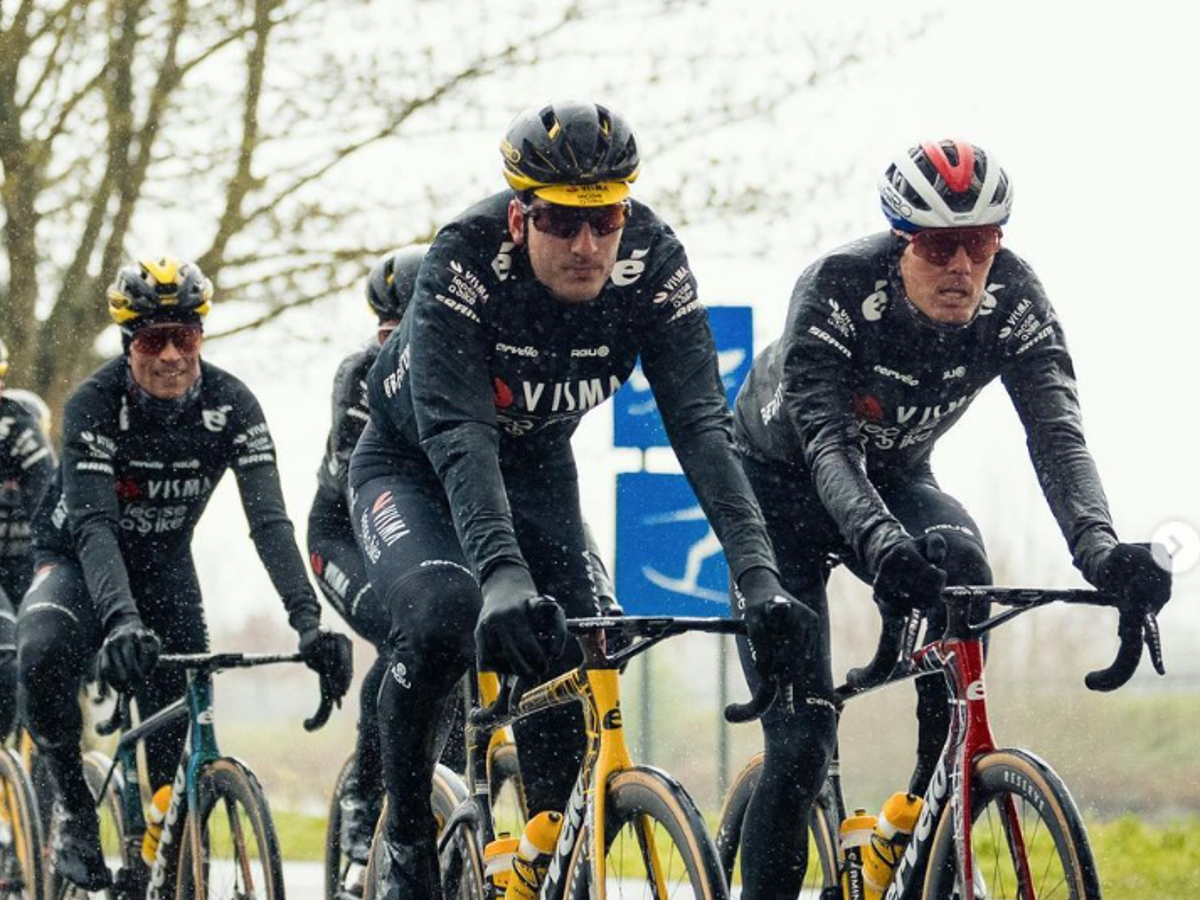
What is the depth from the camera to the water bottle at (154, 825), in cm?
1300.8
